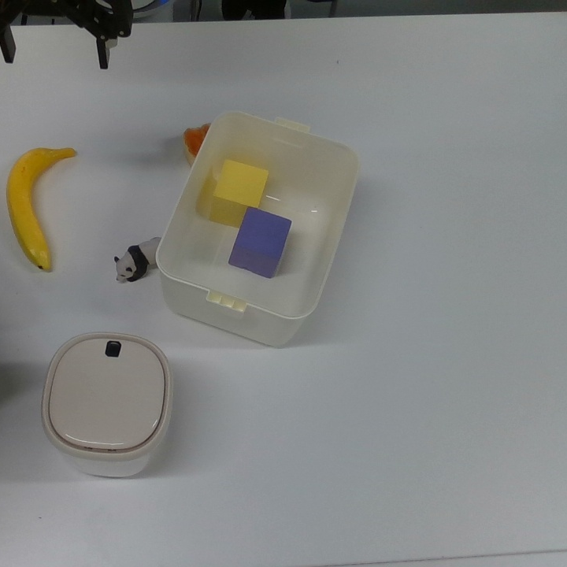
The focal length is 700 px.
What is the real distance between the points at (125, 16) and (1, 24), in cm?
11.3
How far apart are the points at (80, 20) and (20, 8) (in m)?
0.052
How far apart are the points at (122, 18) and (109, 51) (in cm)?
4.9
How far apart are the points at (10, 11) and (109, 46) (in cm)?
9.4
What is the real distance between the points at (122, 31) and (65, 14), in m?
0.052
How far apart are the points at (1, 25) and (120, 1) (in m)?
0.115
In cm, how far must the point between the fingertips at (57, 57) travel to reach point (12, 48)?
4.3
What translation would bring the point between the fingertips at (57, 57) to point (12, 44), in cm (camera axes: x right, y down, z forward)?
-4.3, -1.2, -0.3
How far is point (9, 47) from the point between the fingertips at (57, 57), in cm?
4.6
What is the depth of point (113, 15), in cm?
61.6
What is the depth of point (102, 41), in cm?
65.0
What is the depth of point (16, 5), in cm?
60.8
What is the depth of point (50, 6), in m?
0.602
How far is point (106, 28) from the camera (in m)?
0.637
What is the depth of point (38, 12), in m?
0.620
